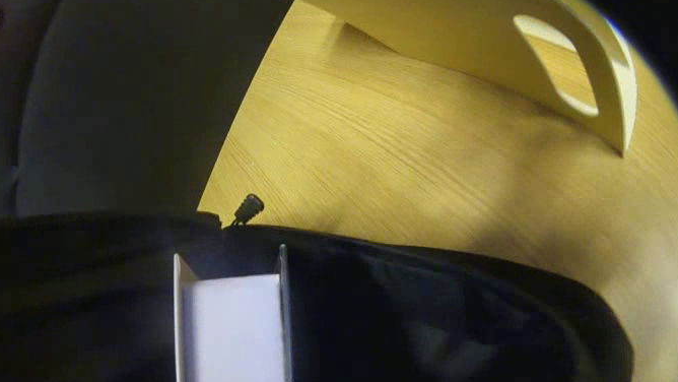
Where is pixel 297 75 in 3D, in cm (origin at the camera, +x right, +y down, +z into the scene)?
(-4.1, -17.6, 41.3)

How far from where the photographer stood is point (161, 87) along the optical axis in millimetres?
398

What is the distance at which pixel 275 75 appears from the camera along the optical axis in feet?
1.49

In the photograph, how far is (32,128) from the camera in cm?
28.0

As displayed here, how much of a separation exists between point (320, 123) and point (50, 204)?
415mm

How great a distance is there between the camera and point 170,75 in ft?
1.30

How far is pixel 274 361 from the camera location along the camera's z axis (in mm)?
92

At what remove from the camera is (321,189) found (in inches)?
13.38

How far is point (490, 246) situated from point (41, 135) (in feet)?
1.67

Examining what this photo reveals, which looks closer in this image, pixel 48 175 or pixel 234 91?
pixel 48 175

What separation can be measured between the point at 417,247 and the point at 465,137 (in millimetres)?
103

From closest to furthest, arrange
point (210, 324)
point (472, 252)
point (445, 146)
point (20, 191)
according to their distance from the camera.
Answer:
point (210, 324) < point (472, 252) < point (445, 146) < point (20, 191)

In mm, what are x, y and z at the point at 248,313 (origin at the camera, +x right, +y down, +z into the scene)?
(-30, 48, 101)

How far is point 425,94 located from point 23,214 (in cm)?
55.4

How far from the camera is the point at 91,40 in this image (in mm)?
284

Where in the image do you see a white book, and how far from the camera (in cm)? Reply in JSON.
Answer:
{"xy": [234, 377], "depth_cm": 8.6}

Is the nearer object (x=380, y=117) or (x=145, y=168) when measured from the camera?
(x=380, y=117)

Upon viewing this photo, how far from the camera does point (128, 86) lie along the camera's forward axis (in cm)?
35.8
